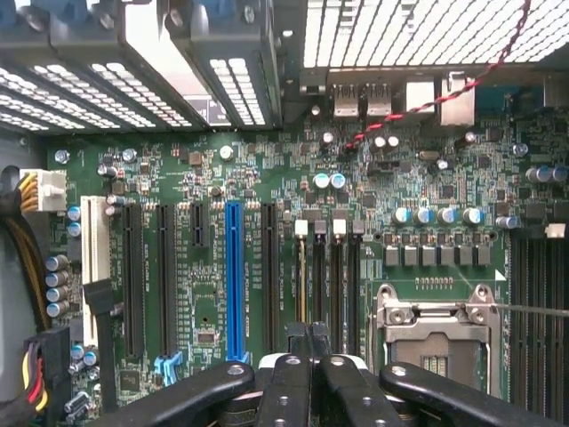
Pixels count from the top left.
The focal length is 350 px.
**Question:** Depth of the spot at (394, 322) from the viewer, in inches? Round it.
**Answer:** 8 in

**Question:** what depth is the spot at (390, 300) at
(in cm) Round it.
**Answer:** 20 cm

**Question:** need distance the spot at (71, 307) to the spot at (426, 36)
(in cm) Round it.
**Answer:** 24 cm

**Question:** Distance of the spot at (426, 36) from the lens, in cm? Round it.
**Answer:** 14 cm

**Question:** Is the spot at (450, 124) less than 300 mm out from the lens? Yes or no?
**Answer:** yes

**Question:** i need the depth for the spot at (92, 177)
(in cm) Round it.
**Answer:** 21 cm

